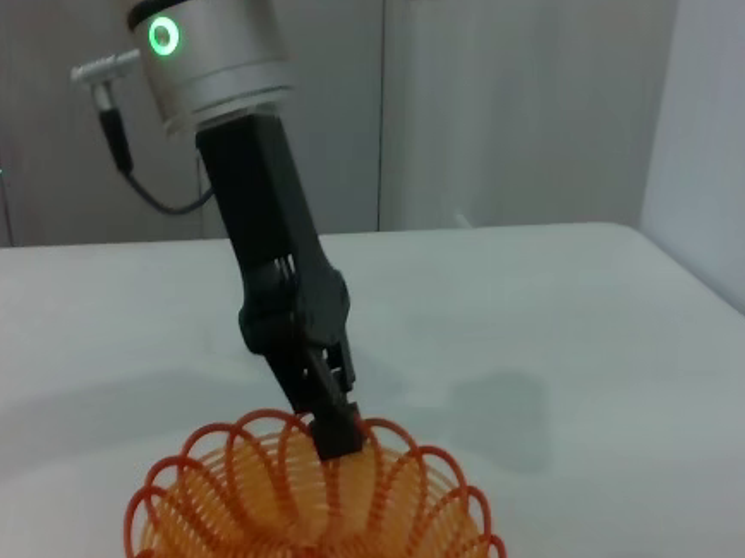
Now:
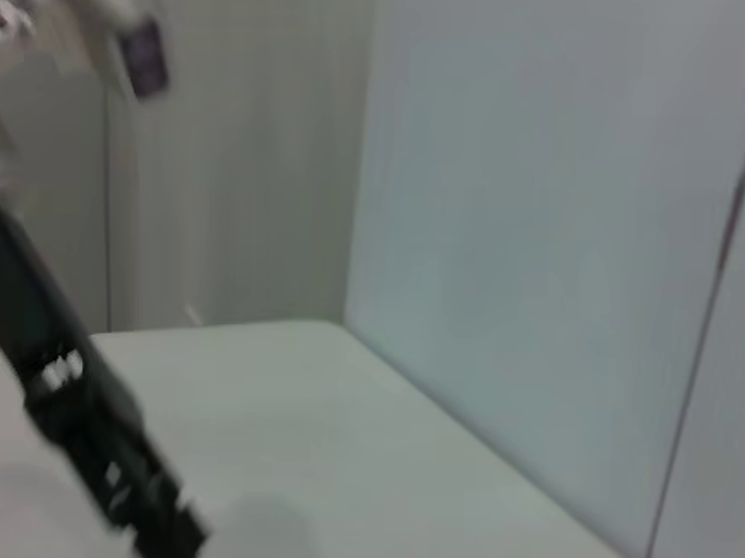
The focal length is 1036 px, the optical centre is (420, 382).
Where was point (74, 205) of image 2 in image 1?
[351, 109]
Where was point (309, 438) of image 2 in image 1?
[603, 347]
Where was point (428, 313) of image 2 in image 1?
[740, 217]
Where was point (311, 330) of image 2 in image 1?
[602, 234]
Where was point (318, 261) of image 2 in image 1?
[598, 165]
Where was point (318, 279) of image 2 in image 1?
[597, 184]
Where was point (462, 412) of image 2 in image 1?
out of view
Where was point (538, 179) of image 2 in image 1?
out of view
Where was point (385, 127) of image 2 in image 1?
[703, 7]
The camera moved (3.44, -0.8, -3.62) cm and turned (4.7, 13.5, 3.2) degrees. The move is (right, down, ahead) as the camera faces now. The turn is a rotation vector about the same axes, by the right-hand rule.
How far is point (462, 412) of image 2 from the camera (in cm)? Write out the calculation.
Same point in image 1: out of view, so can't triangulate
Depth: about 77.2 cm
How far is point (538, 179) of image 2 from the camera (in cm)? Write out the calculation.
Same point in image 1: out of view, so can't triangulate
Depth: about 67.4 cm
